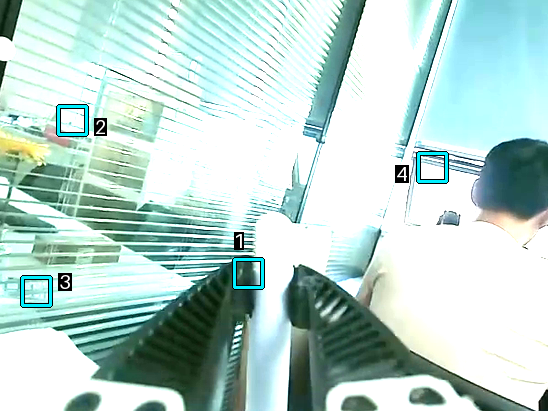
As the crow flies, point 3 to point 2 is 30 cm.
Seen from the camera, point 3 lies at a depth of 72 cm.
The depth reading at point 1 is 13 cm.
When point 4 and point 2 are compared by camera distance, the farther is point 4.
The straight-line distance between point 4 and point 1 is 234 cm.
